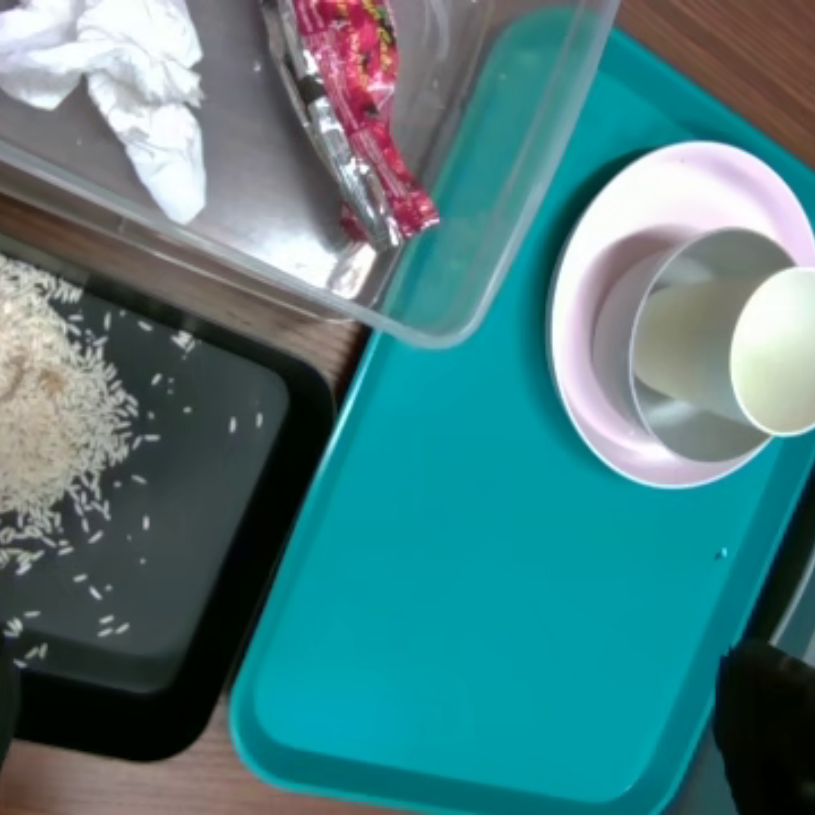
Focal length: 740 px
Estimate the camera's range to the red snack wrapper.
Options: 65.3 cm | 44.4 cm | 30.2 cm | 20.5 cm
30.2 cm
